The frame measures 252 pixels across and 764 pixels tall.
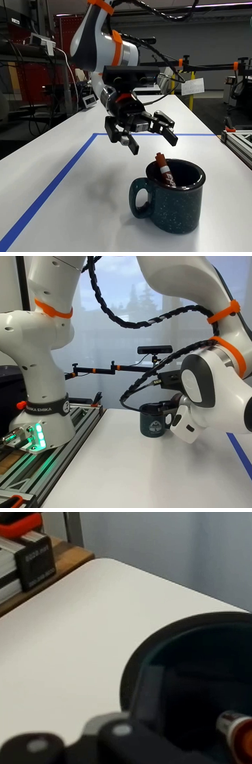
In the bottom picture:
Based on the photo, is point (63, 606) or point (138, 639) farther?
point (63, 606)

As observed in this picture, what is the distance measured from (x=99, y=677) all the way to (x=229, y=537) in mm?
858

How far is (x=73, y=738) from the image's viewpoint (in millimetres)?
307

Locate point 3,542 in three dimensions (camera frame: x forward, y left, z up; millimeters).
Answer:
(417, 99, 79)

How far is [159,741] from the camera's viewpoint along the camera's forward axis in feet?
0.36

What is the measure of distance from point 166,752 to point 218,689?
0.545 ft

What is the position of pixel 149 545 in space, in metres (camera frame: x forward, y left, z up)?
(1.298, -0.065, 0.250)

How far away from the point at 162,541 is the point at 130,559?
0.469ft

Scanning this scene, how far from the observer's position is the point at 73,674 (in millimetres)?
349

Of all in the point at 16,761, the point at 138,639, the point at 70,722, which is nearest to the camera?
the point at 16,761

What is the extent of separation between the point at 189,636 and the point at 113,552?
3.919ft

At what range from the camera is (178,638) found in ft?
0.78

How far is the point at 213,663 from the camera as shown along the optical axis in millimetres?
252

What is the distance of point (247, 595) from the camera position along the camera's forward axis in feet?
3.85

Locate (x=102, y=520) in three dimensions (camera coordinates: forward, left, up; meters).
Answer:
(1.368, 0.061, 0.330)

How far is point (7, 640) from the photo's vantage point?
15.02 inches

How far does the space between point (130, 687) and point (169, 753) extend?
10.9 centimetres

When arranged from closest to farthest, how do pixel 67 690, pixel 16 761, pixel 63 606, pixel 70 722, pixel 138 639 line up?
pixel 16 761
pixel 70 722
pixel 67 690
pixel 138 639
pixel 63 606

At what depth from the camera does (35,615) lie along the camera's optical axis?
40.3 centimetres

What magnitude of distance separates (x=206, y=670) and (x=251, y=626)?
1.34 inches

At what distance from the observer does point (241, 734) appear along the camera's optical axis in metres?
0.17

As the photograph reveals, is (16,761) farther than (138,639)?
No

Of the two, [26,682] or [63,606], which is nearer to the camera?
[26,682]
